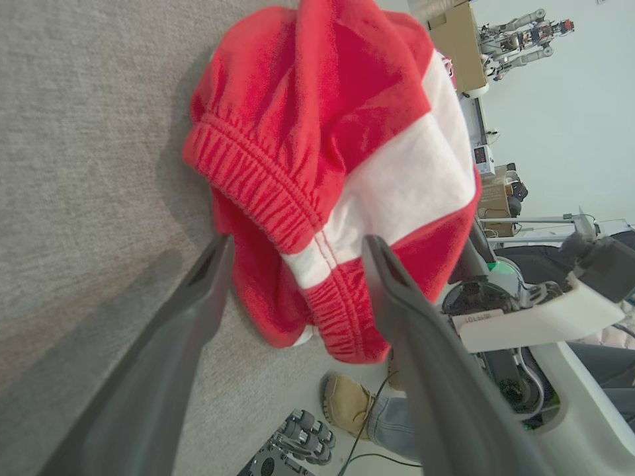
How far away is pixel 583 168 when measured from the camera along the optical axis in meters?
3.194

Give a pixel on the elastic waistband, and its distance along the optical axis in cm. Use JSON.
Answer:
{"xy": [268, 198], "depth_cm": 10.1}

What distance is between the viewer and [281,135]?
3.99 inches

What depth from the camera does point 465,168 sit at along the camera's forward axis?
0.395 feet

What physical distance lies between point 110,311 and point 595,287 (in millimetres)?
254

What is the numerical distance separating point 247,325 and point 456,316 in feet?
0.467

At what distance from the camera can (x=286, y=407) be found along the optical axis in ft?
0.634

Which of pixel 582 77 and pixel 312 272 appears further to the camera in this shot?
pixel 582 77

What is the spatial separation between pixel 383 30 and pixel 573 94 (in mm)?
4002

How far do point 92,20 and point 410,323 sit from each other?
0.422 feet

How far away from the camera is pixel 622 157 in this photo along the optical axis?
3.077 meters

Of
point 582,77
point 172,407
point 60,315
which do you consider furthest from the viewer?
point 582,77

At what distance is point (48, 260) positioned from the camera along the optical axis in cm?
8.2

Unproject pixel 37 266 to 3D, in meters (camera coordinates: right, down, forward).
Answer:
(-0.076, 0.008, 0.080)

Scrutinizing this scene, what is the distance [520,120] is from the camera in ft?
10.798

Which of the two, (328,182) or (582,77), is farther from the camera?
(582,77)

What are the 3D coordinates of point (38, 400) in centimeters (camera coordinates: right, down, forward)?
(-7.7, 4.5, 8.1)

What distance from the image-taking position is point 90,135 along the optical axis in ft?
0.298
